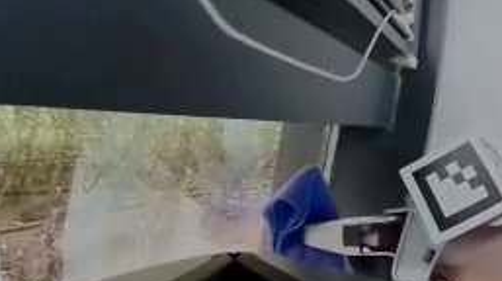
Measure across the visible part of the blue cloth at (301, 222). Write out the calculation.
True span ≈ 7.3 cm
Edges: (268, 228), (337, 216)
Apparent span = √((337 - 268)² + (228 - 216)²) = 70 px
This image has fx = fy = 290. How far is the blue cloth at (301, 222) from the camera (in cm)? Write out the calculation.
Distance from the camera = focal length · true span / apparent span = 290 · 7.3 / 70 = 30.2 cm
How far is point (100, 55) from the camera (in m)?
0.09
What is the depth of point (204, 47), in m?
0.12
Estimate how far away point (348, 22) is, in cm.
19.3
